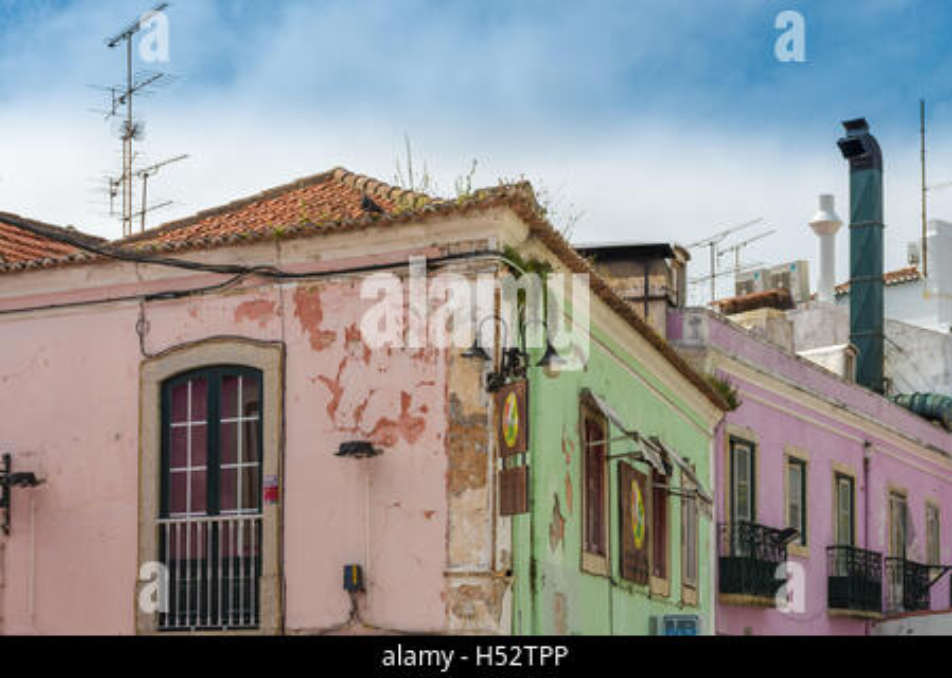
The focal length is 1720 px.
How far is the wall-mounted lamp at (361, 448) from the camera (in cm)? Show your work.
Endpoints: (335, 452), (383, 451)
Physical span ≈ 36.9 cm
Apparent span = √((383 - 335)² + (452 - 451)²) = 48 px
Depth = focal length · physical span / apparent span = 1720 · 36.9 / 48 = 1322.2 cm
